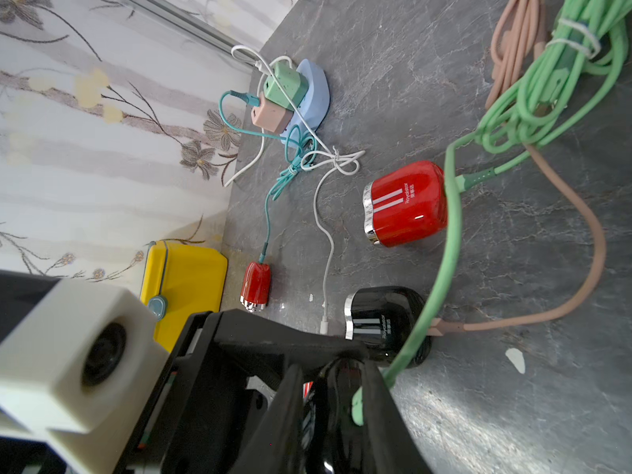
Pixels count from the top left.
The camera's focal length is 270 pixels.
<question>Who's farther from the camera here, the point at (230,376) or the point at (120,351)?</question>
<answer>The point at (230,376), it's more distant.</answer>
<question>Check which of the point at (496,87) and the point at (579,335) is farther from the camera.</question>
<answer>The point at (496,87) is the more distant one.</answer>
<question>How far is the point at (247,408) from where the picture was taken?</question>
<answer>The depth is 15.6 centimeters.</answer>
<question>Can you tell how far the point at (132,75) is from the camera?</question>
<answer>The depth is 64.4 centimeters.</answer>
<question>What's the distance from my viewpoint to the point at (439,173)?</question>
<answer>Somewhere near 17.8 centimeters.</answer>
